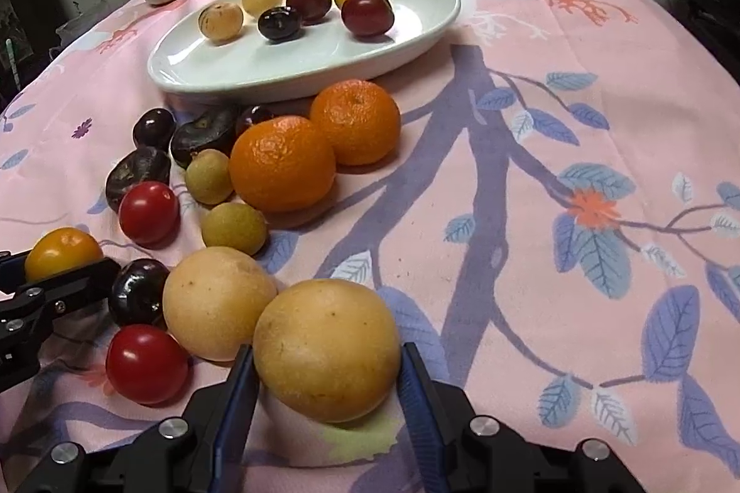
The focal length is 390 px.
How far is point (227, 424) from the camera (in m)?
0.079
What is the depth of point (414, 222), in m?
0.165
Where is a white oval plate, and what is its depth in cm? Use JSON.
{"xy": [249, 68], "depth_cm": 26.6}
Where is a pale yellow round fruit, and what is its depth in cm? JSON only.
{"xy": [326, 346], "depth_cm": 10.2}
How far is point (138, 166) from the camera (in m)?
0.196
